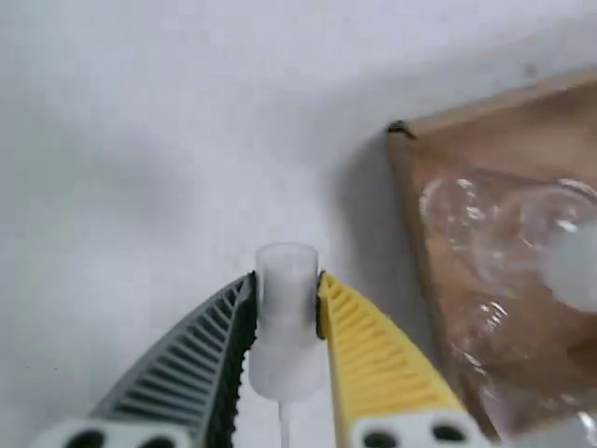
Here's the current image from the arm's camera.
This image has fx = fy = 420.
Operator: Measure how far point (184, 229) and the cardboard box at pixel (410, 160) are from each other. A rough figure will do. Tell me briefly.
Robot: That's roughly 0.13 meters.
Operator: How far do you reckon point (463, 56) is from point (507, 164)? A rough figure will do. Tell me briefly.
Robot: Approximately 0.06 meters.
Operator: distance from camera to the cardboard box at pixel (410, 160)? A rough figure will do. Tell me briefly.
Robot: Its depth is about 0.21 meters.
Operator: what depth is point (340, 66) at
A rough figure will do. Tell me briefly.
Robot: 0.22 meters or so.
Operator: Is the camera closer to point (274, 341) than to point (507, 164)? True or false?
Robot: True.
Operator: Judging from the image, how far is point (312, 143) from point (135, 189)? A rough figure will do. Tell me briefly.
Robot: It's about 0.10 meters.
